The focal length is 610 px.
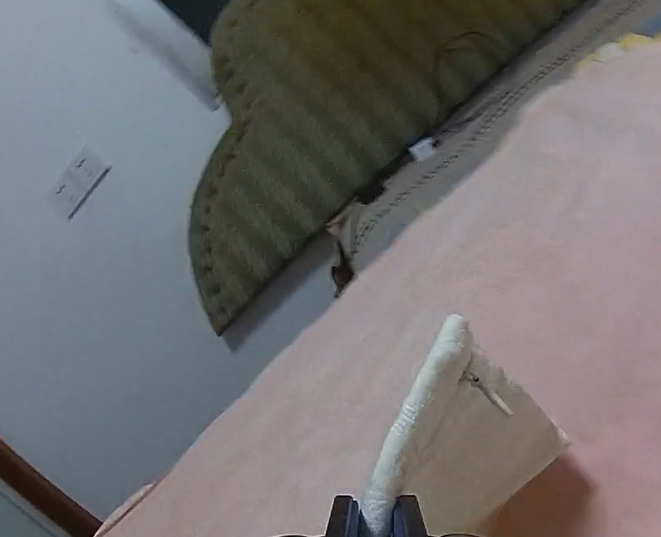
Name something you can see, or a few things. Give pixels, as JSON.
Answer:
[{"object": "cloth", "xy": [421, 411]}]

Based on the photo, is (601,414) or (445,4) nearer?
(601,414)

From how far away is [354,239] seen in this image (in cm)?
118.4

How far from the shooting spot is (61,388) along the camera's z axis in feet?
5.382

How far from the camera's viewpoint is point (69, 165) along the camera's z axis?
58.99 inches

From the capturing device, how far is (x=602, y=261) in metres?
0.294

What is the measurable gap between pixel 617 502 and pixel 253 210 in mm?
1333

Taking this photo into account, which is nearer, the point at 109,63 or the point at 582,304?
the point at 582,304

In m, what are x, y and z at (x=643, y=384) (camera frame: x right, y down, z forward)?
(0.118, 0.041, 0.205)

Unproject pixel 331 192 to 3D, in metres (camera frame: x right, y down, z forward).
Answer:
(0.001, -0.179, 1.431)

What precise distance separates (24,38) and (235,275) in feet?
2.927

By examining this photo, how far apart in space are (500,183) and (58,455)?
1.662 metres

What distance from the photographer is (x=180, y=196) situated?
1.506 metres

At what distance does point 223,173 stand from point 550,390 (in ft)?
4.197

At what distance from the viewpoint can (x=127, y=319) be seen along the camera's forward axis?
5.205 ft

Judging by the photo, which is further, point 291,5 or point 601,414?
point 291,5

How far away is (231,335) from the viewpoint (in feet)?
5.176

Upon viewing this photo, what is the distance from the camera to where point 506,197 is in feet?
1.573
